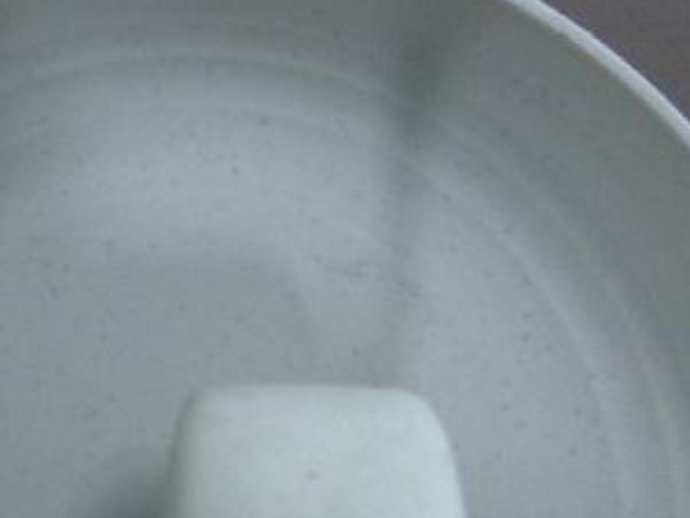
Query: Could you estimate how far the point at column 505, row 193 is from the camera, in inches? Answer in JSON.
Result: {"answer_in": 7.2}
Query: Could you estimate how far the point at column 354, row 360 is from the camera, in inches? Answer in JSON.
Result: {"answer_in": 7.2}
Query: Could you estimate how far the point at column 565, row 216 is from the camera, in inches? Answer in JSON.
Result: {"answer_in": 7.2}
Query: Could you estimate how far the point at column 296, row 26 is from the camera, in inches? Answer in JSON.
Result: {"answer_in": 6.8}
Query: Could you estimate how far the point at column 42, row 127 is from the camera, in inches? Answer in JSON.
Result: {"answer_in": 6.8}
Query: Could you estimate how far the point at column 315, row 374 is from the camera, in inches? Answer in JSON.
Result: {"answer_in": 7.2}
